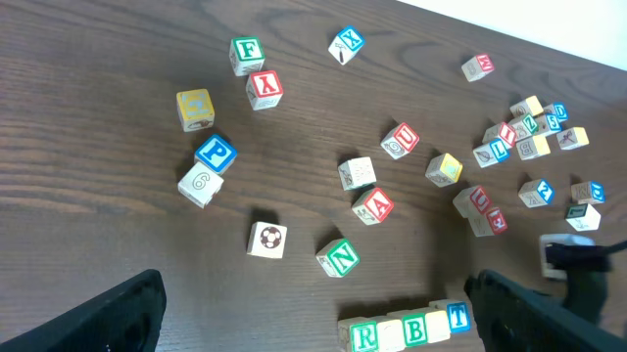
the pale block at (268, 234) approach depth from fingertips	17.8 cm.
measured fingertip distance to the yellow block at (194, 104)	26.8 cm.
the blue-marked block at (217, 154) forward offset from the jaw tips along the approach axis	21.3 cm.
the pale block at (268, 234) horizontal offset from tool tip	Left 4.5 cm.
the blue-marked block at (217, 154) left-right relation to gripper	Left.
